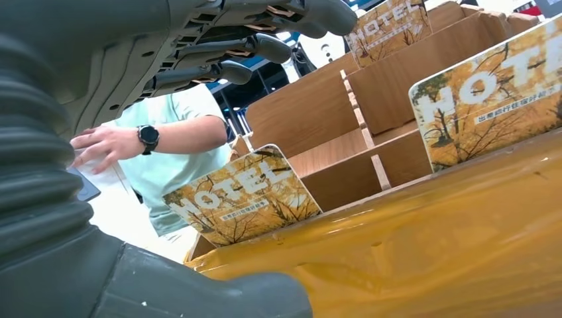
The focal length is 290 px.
Measured in 3D, the distance from point (x=169, y=112) to point (x=158, y=119) is 4.7cm.
The range from the camera to point (x=240, y=271) is 12.4cm.
In the real scene, point (x=159, y=111) and point (x=240, y=271) are separated by 91.4cm, point to point.
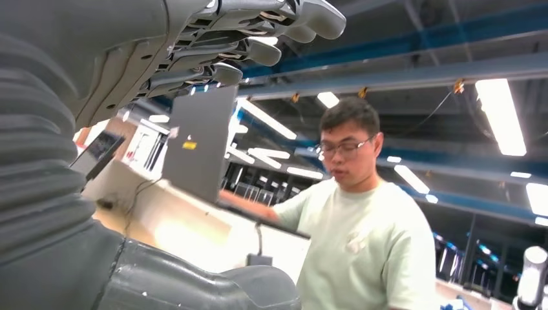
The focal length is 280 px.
Measured in 3D, the distance from point (x=125, y=172) to point (x=254, y=249) is 103.4cm.
The range from the camera to point (x=125, y=172) is 131.3cm.
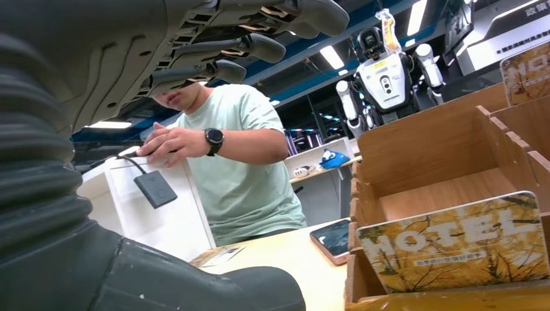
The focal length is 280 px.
The range from the camera to point (x=247, y=200) is 93.3cm.
